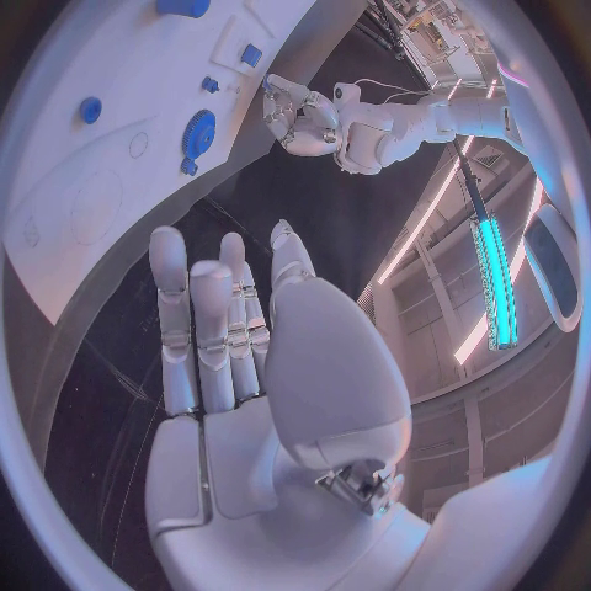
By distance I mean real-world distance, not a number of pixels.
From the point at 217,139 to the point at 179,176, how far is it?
0.100m

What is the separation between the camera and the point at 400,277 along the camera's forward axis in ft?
8.864

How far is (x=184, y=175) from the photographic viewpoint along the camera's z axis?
0.208 m

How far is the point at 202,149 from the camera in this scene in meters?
0.184

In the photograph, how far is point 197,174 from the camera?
24.8 centimetres

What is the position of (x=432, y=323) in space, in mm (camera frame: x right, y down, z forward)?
(2143, 341, 1935)

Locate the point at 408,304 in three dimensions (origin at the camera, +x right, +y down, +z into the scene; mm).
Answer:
(2081, 140, 2491)

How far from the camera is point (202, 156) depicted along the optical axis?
0.231 m

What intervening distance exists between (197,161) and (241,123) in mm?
144

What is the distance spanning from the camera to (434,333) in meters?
1.864

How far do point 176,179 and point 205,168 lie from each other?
86 mm

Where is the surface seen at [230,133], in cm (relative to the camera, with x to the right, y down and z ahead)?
(-12.0, -26.4, 26.7)

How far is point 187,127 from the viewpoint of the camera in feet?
0.484

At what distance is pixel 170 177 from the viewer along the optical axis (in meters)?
0.179

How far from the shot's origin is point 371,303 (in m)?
1.896

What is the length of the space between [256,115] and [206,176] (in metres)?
0.182
